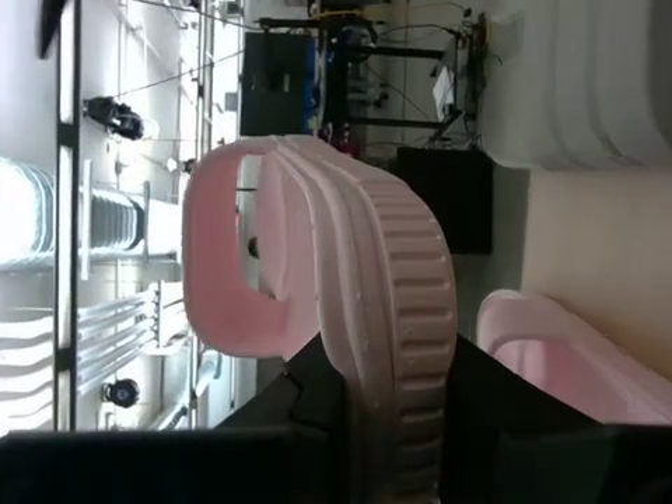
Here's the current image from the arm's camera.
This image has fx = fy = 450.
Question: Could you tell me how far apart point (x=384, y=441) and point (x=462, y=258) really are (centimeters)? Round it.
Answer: 317 cm

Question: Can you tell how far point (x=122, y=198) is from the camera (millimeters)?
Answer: 3991 mm

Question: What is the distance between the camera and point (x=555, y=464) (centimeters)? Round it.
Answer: 4 cm

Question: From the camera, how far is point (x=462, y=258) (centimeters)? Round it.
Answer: 313 cm

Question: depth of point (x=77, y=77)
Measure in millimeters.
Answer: 2544 mm

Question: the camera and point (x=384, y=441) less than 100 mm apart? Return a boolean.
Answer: True

